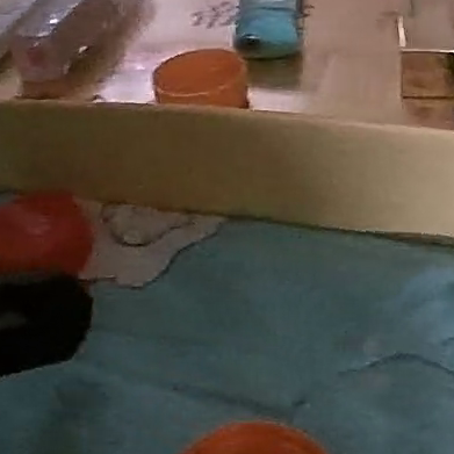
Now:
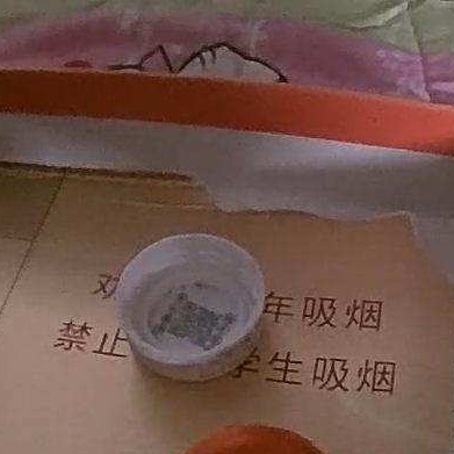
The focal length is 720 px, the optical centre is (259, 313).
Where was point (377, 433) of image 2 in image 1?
out of view
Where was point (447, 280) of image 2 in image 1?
out of view
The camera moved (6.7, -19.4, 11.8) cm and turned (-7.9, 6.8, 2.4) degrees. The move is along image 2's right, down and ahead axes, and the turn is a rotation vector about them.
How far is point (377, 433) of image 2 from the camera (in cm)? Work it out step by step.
Same point in image 1: out of view, so can't triangulate
Depth ≈ 13.5 cm
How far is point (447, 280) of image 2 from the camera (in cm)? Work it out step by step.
Same point in image 1: out of view, so can't triangulate
Depth ≈ 15.4 cm
